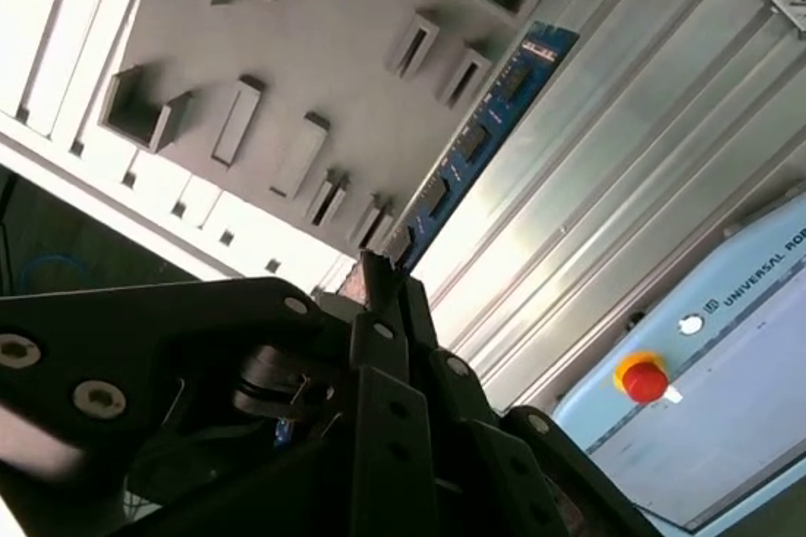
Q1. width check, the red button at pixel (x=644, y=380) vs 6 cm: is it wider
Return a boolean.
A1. false

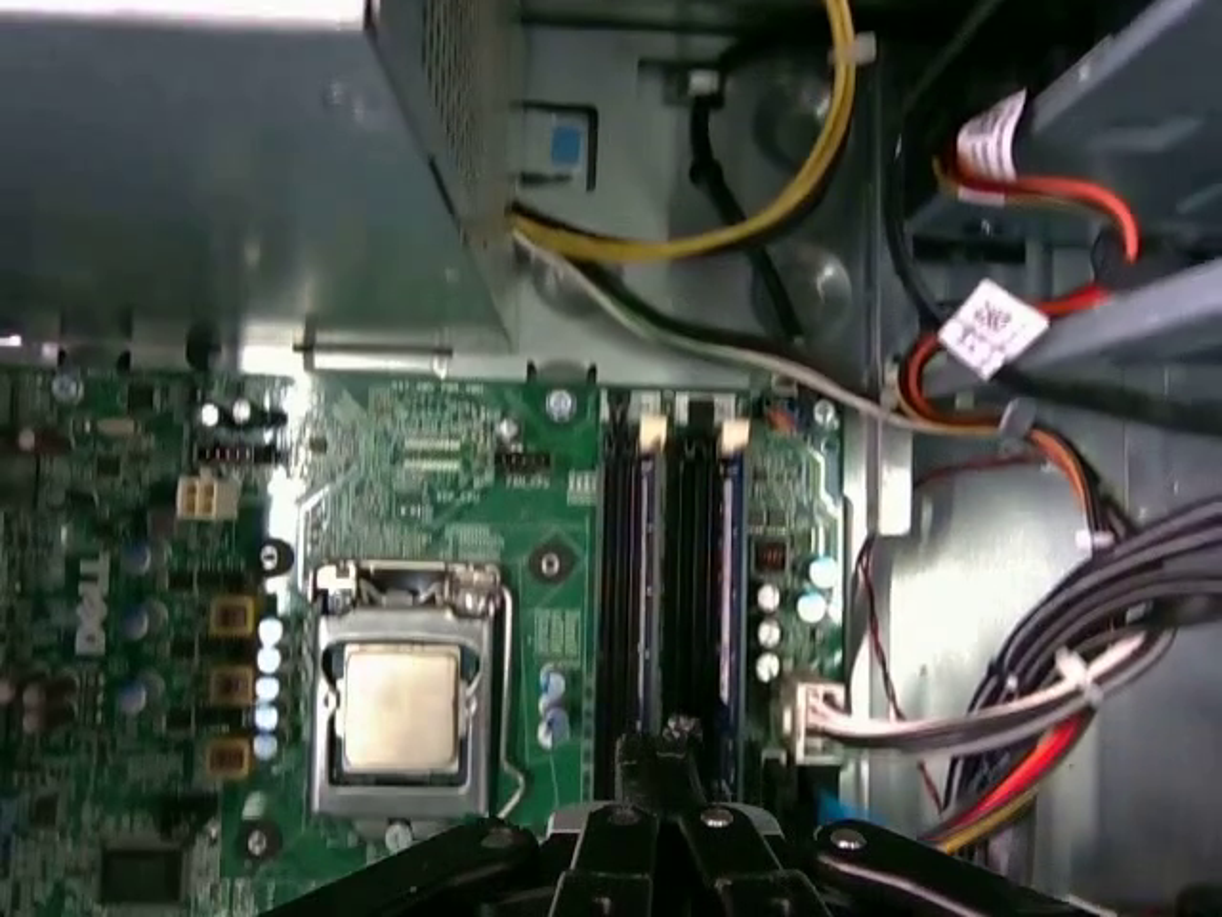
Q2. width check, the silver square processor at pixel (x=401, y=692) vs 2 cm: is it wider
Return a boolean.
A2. true

